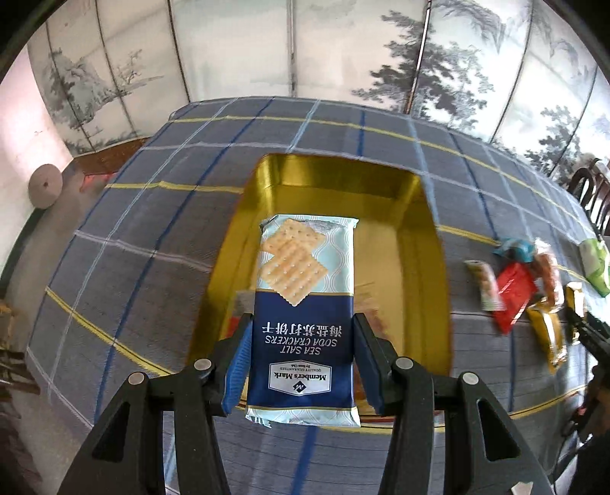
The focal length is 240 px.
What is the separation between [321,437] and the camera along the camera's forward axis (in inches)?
5.51

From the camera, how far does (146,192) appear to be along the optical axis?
281 mm

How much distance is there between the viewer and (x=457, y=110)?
0.688 m

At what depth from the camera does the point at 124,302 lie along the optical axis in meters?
0.193

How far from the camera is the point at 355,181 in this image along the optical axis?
25.3 cm

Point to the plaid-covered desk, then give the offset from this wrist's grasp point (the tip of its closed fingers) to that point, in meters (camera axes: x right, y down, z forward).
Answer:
(134, 237), offset (-0.213, -0.062, 0.108)

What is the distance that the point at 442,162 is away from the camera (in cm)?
32.4

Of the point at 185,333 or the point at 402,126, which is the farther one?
the point at 402,126

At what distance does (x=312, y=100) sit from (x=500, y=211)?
44.2cm

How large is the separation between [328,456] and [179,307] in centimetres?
18.1

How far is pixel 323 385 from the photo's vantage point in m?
0.092

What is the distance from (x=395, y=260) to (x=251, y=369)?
17.7 cm

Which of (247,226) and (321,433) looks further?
(247,226)

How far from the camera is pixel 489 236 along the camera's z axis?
242 mm

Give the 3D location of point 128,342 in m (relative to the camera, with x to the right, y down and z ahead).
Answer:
(-0.171, 0.081, 0.171)

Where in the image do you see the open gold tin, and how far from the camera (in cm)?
[427,274], 19.1 cm

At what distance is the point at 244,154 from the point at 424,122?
39.8cm

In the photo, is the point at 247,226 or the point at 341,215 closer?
the point at 247,226

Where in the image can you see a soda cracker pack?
(303,305)

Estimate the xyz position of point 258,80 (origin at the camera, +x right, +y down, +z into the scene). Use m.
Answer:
(-0.192, -0.753, 0.770)
